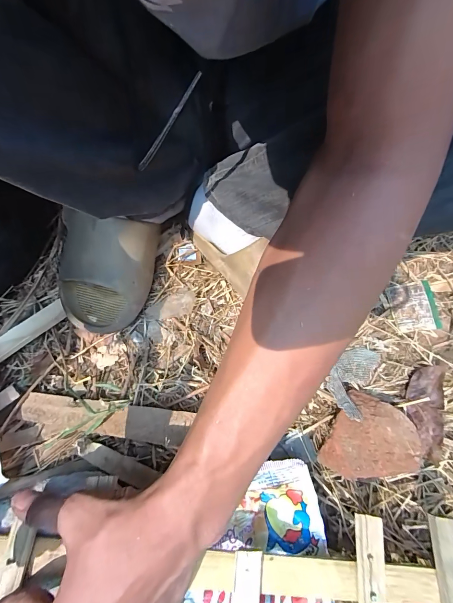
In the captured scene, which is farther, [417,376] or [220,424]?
[417,376]

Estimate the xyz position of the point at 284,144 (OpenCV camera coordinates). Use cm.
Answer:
(5.6, -15.2, 28.9)

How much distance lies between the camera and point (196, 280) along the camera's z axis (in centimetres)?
42.4

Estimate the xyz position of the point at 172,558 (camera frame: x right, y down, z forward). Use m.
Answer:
(-0.032, 0.153, 0.178)

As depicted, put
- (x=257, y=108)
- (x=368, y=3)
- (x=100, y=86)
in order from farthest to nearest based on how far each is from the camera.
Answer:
(x=257, y=108) → (x=100, y=86) → (x=368, y=3)

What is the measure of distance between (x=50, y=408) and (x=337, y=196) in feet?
1.185

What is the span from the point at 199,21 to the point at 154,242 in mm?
285

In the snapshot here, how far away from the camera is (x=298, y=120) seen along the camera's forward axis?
27.1 cm

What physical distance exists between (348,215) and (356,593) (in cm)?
26.1

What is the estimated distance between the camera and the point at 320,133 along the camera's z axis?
0.831ft

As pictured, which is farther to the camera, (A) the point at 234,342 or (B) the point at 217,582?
(B) the point at 217,582

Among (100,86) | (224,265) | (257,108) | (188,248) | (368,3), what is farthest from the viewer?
(188,248)

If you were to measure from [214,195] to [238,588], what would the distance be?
0.335m

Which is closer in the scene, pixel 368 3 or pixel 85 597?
pixel 368 3

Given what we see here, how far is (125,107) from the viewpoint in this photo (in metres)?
0.253

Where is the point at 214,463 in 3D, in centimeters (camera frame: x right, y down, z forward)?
(-0.7, 9.4, 17.4)

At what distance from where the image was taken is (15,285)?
1.423ft

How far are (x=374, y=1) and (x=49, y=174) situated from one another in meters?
0.212

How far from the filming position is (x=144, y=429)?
30.8 centimetres

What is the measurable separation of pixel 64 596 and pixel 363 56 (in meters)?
0.319

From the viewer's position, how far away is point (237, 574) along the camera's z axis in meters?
0.214

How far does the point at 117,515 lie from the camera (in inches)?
7.42

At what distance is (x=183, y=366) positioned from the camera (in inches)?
14.34
